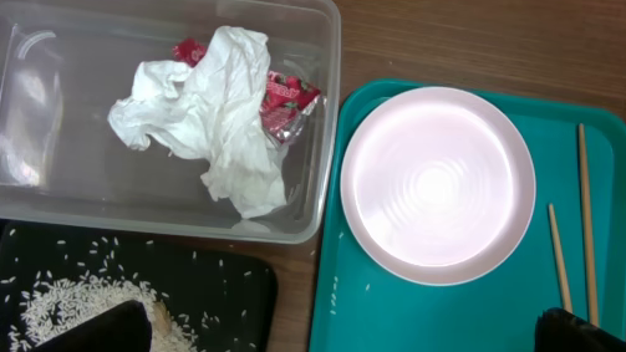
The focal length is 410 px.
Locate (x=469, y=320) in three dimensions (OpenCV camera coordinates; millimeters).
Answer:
(153, 140, 379)

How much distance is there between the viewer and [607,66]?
40.3 cm

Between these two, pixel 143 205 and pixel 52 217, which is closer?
pixel 52 217

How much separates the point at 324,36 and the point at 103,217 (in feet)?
0.822

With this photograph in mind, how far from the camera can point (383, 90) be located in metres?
0.395

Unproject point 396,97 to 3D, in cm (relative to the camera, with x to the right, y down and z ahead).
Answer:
(7.9, -7.4, 37.9)

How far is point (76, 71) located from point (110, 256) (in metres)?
0.179

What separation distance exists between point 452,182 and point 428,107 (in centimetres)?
7.6

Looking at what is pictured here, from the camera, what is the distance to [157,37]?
1.326 ft

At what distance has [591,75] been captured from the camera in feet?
1.319

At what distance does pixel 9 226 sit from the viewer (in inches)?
15.30

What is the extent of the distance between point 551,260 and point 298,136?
0.280 meters

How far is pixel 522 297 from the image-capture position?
1.248 ft

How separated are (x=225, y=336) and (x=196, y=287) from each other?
0.053 metres

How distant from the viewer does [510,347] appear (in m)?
0.377

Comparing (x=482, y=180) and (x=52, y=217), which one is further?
(x=482, y=180)

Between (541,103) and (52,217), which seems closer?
(52,217)

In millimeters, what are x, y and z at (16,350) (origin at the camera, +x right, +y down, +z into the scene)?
(-265, 157, 379)

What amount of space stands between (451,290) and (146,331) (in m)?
0.340

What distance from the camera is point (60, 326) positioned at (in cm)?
38.1

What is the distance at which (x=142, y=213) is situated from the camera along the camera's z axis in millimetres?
385
